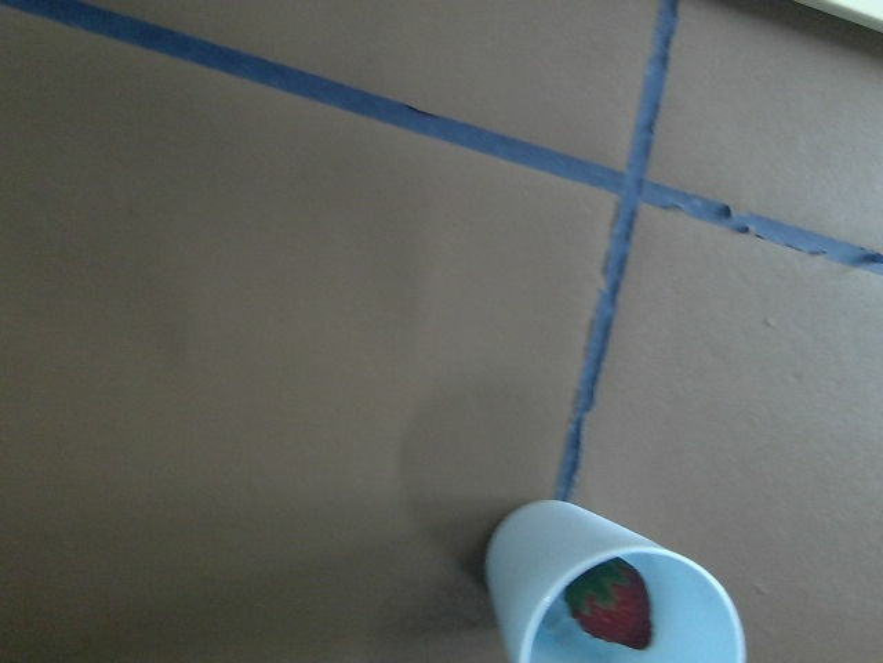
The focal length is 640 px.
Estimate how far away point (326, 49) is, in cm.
26.1
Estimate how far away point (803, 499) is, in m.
0.306
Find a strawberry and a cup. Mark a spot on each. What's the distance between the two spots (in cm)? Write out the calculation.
Strawberry: pixel (609, 601), depth ~ 25.6 cm
Cup: pixel (526, 576), depth ~ 21.6 cm
Offset across the image ~ 4.6 cm
Depth offset = 25.6 - 21.6 = 4.0 cm
Straight-line distance = sqrt(offset across the image**2 + depth offset**2) = sqrt(4.6**2 + 4.0**2) = 6.1 cm
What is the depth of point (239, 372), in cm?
26.3
